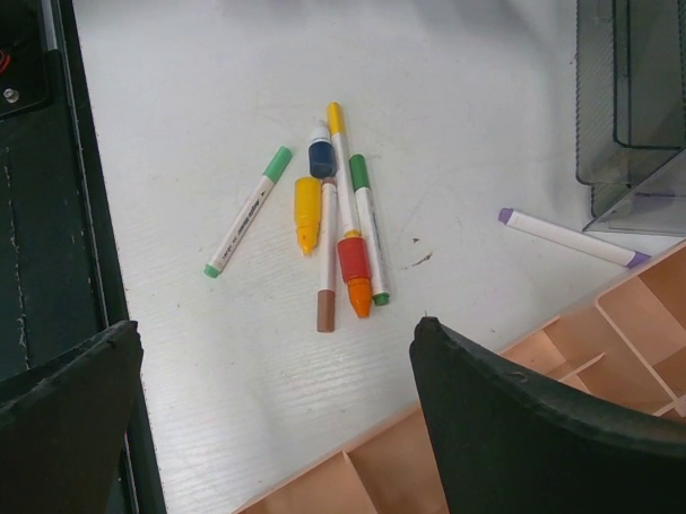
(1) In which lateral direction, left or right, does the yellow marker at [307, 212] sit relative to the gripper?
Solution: Right
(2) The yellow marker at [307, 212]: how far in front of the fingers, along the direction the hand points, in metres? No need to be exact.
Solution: 0.20 m
